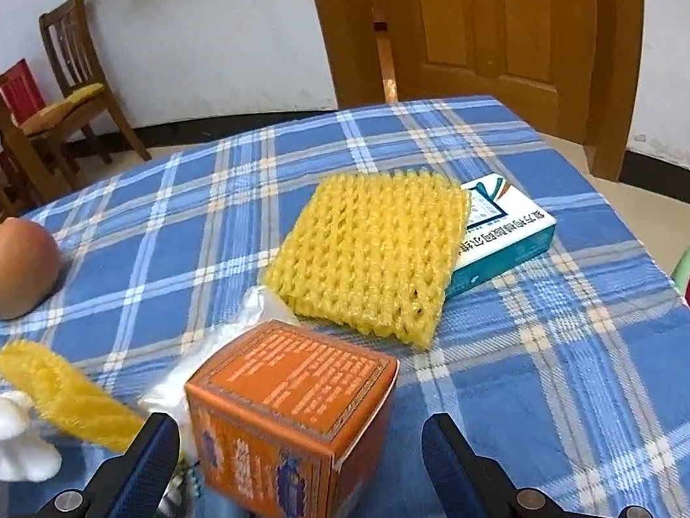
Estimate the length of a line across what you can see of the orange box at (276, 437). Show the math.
Physical size ≈ 5.9 cm
Edge pixels: (252, 511), (312, 330)
Size in pixels = √((312 − 252)² + (511 − 330)²) = 191 px
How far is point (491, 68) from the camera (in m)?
1.124
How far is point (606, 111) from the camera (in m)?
0.827
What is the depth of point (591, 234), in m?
0.176
